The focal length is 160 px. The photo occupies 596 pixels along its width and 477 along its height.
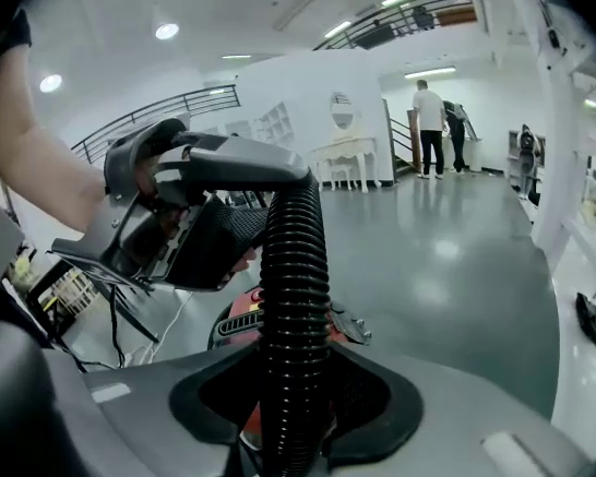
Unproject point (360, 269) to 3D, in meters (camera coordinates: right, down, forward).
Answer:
(0.371, 0.175, 0.929)

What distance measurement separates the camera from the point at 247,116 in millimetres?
4086

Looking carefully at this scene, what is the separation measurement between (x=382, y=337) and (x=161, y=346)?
119.5 centimetres

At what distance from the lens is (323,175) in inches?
118.76

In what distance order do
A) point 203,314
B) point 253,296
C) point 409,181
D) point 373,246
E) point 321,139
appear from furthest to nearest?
point 321,139
point 409,181
point 373,246
point 203,314
point 253,296

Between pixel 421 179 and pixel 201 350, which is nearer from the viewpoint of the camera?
pixel 201 350

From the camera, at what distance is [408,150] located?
120.87 inches

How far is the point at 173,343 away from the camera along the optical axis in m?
0.705

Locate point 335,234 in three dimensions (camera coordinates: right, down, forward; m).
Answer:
(0.324, -0.040, 1.409)

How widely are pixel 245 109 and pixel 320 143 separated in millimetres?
2892

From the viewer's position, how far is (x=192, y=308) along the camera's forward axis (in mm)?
961

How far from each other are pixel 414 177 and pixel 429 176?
0.324m

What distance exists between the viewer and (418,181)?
2.366 meters

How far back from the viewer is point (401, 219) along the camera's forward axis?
1.350 m

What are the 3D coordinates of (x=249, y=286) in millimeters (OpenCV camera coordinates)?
(-325, 317, 1044)

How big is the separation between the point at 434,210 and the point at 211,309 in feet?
6.870

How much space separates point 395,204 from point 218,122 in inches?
197.54

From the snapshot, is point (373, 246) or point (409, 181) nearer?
point (373, 246)

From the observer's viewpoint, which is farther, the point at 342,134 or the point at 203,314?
the point at 342,134

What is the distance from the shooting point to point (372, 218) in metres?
1.502

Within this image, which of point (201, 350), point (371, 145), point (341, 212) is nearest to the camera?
point (201, 350)

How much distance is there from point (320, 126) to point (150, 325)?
3.602 meters

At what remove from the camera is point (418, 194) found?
5.997ft
